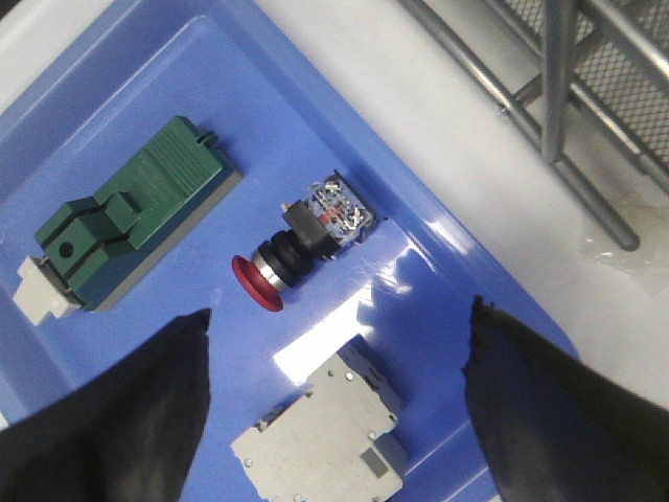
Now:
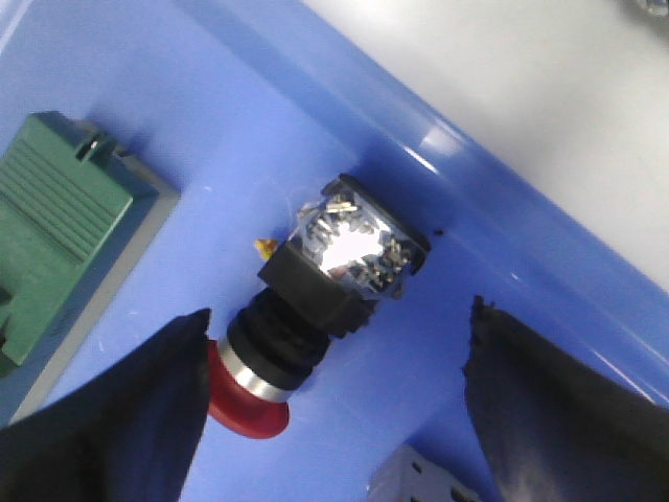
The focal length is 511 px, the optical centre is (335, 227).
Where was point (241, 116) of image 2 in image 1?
[287, 137]
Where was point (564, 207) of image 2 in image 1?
[457, 214]
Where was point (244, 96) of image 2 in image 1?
[290, 127]
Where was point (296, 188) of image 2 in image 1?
[310, 182]
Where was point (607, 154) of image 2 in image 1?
[483, 188]
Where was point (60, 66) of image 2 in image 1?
[189, 94]
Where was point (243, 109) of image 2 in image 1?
[288, 133]
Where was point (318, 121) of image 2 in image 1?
[329, 146]
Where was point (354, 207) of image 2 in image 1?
[339, 188]
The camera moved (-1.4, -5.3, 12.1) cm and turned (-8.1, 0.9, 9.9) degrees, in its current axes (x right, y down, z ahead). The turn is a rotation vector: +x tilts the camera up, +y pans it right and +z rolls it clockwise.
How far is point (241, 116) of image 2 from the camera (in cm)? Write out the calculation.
Match in image 1: (287, 137)
Lens distortion: small
Corrected for the turn = (287, 137) rotated by (8.1, -0.9, -9.9) degrees = (255, 71)
Shift in y = 71 − 116 = -45 px
Pixels from centre = 71 − 227 = -156 px
Depth = (focal length × move down − pixels from centre × move ahead) / shift = (511 × (-5.3) − (-156) × 12.1) / (-45) = (-2708.3 − (-1887.6)) / (-45) = -820.7 / (-45) = 18.2 cm
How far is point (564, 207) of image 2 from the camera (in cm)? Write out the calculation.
Match in image 1: (457, 214)
Lens distortion: small
Corrected for the turn = (457, 214) rotated by (8.1, -0.9, -9.9) degrees = (440, 121)
Shift in x = 440 − 564 = -124 px
Pixels from centre = 440 − 335 = 105 px
Depth = (focal length × move right − pixels from centre × move ahead) / shift = (511 × (-1.4) − 105 × 12.1) / (-124) = (-715.4 − 1270.5) / (-124) = -1985.9 / (-124) = 16.0 cm
